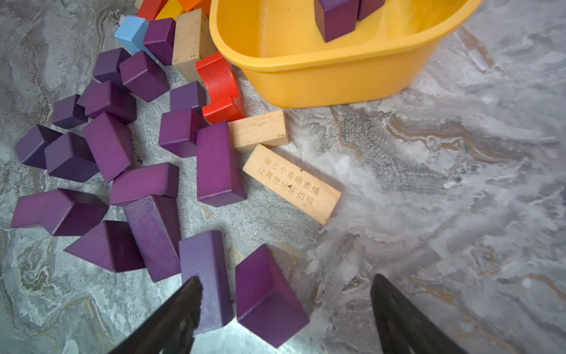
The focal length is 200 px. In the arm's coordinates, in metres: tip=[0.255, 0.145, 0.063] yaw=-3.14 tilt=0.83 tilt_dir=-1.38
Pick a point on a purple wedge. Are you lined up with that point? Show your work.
Purple wedge: pixel (269, 294)
Where the gripper would land, going straight down: (298, 275)
Error right in the image ≈ -0.013 m
Error up in the image ≈ -0.008 m
Image right, in the arm's axes = (cos(yaw), sin(yaw)) = (cos(-3.14), sin(-3.14)) = (-1.000, -0.002)
Image up, in the arm's axes = (-sin(yaw), cos(yaw)) = (0.002, -1.000)
Move = error right × image right + error up × image up = -0.013 × (-1.000, -0.002) + (-0.008) × (0.002, -1.000) = (0.013, 0.008) m
Goal = tip + move = (0.255, 0.145) + (0.013, 0.008) = (0.268, 0.153) m
Length of the move = √(0.013² + 0.008²) = 0.015 m
Lined up (within 0.02 m)? 0.015 < 0.02, so yes
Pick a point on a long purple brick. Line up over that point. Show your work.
Long purple brick: pixel (205, 269)
Where the gripper would land, going straight down: (298, 275)
Error right in the image ≈ -0.066 m
Error up in the image ≈ 0.002 m
Image right, in the arm's axes = (cos(yaw), sin(yaw)) = (cos(-3.14), sin(-3.14)) = (-1.000, -0.002)
Image up, in the arm's axes = (-sin(yaw), cos(yaw)) = (0.002, -1.000)
Move = error right × image right + error up × image up = -0.066 × (-1.000, -0.002) + 0.002 × (0.002, -1.000) = (0.066, -0.002) m
Goal = tip + move = (0.255, 0.145) + (0.066, -0.002) = (0.321, 0.143) m
Length of the move = √(0.066² + (-0.002)²) = 0.066 m
Lined up to begin with (within 0.02 m)? 0.066 ≥ 0.02, so no
